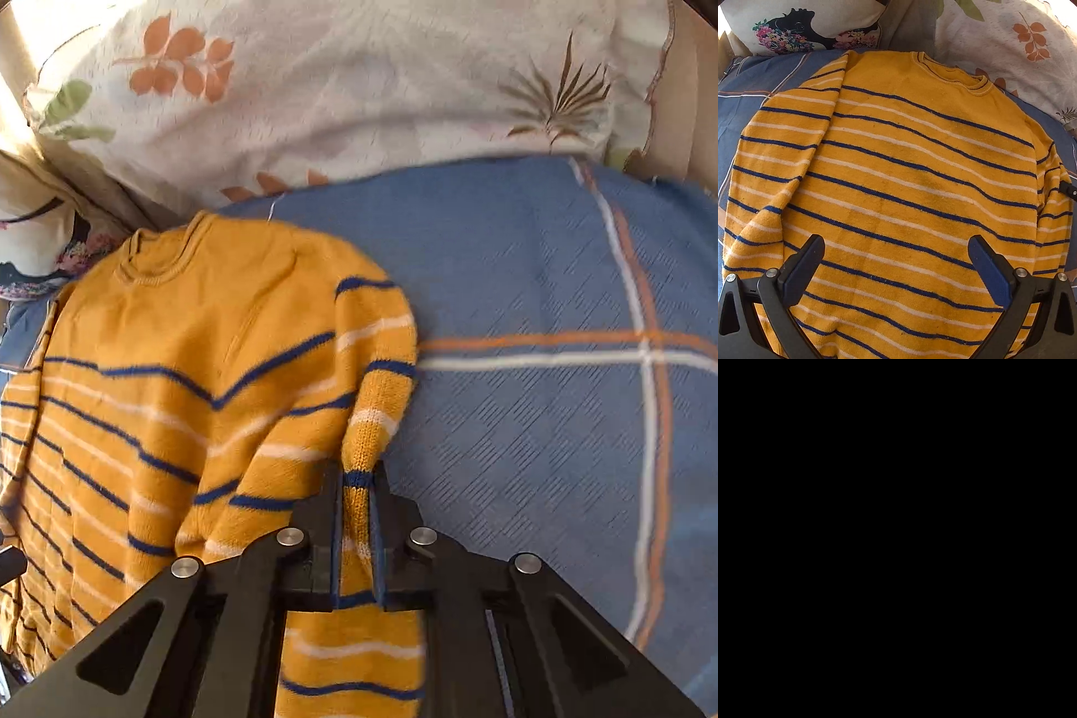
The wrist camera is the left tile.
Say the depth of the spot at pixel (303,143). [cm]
19.5
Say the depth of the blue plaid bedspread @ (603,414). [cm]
10.4
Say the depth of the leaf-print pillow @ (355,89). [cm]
15.1
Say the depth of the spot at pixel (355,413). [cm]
11.9
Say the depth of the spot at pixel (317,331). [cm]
14.5
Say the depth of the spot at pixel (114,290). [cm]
23.9
